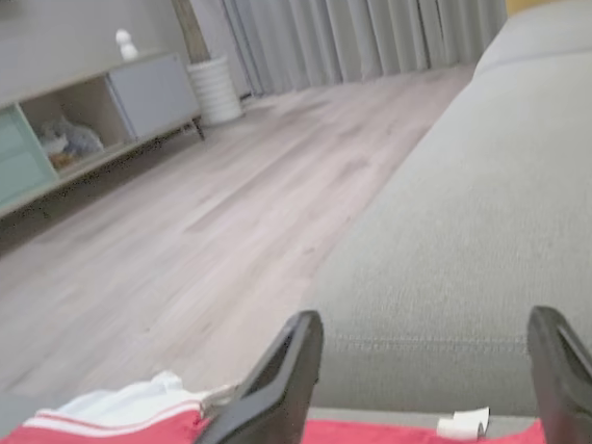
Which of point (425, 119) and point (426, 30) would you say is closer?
point (425, 119)

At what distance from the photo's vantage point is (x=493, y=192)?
583 millimetres

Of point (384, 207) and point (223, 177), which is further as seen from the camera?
point (223, 177)

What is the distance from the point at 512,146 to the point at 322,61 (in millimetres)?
3198

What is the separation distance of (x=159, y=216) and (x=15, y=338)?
71.9 centimetres

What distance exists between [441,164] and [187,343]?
743 mm

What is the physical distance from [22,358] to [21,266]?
0.723m

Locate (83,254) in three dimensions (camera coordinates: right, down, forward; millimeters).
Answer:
(-714, 121, 1971)

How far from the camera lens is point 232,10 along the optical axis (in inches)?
152.68

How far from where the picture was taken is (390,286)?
496 millimetres

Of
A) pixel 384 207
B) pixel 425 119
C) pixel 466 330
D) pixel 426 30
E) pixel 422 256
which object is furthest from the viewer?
pixel 426 30

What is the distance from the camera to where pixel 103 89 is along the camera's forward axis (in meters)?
2.657

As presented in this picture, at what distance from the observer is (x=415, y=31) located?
11.034 feet

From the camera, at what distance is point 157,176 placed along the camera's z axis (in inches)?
105.89

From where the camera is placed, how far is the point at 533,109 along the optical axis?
2.729 ft

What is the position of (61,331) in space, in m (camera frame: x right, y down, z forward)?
(-0.595, 0.289, 1.466)

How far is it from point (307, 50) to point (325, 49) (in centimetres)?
13.1

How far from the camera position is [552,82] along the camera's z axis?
963mm

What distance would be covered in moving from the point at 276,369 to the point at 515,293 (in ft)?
1.243

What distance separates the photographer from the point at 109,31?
3.098 meters

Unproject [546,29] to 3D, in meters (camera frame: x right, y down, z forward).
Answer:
(0.784, -0.618, 1.560)

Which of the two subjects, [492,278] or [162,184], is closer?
[492,278]

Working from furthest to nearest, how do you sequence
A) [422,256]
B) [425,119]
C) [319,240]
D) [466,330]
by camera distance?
[425,119], [319,240], [422,256], [466,330]
